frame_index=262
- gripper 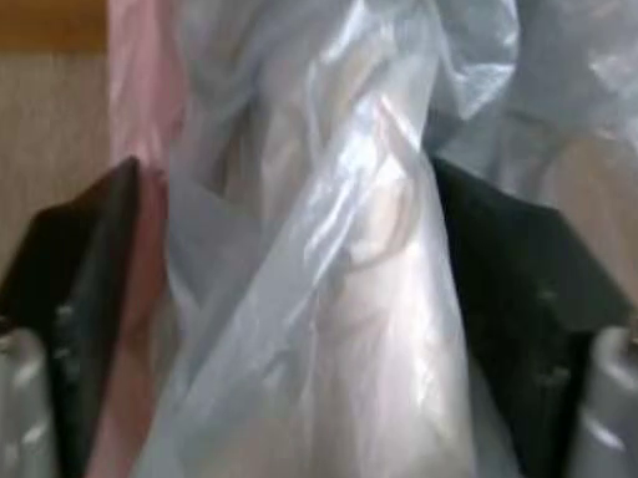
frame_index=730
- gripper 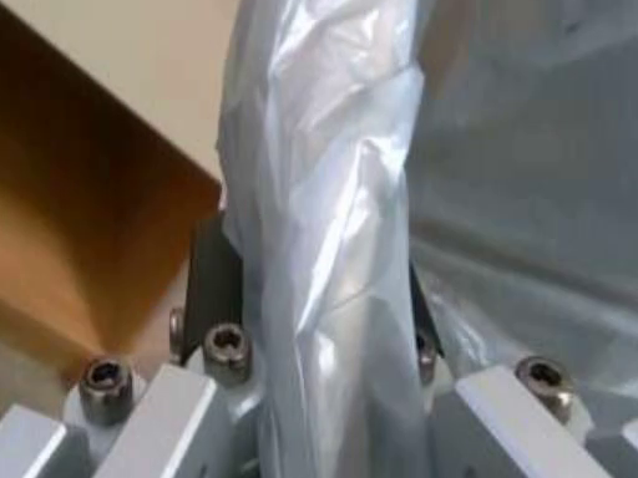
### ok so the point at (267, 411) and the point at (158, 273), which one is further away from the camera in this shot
The point at (158, 273)

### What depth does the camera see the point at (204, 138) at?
407 mm

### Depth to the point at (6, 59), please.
584 mm

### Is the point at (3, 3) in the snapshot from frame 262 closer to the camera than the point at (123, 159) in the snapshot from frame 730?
Yes

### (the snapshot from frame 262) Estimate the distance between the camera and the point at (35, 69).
317 mm

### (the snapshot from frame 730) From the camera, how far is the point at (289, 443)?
97 mm

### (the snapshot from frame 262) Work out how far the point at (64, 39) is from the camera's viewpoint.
311 mm

